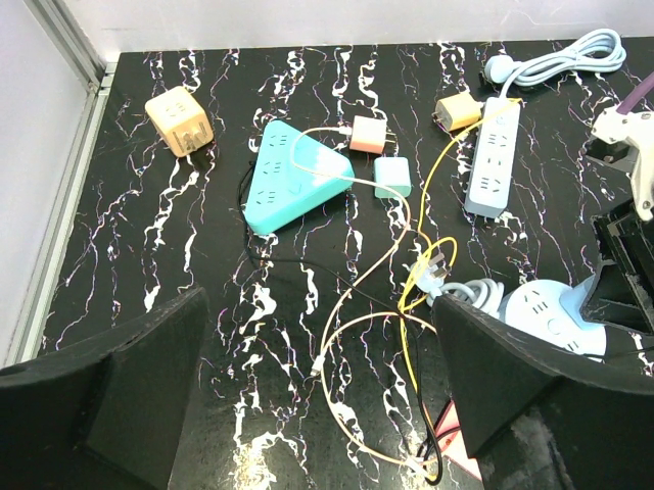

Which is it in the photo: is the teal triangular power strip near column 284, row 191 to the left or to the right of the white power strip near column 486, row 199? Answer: left
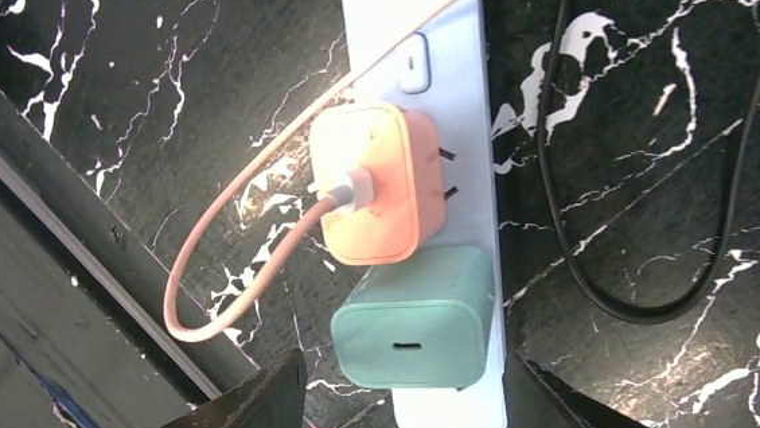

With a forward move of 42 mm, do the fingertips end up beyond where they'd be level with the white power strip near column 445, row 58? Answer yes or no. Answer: No.
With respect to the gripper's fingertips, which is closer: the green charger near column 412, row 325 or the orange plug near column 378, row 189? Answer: green charger
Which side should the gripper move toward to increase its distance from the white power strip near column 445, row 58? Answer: left
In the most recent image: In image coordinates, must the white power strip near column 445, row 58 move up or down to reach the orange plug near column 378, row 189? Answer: down
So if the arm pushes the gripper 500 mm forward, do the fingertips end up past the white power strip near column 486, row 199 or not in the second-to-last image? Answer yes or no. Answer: Yes.
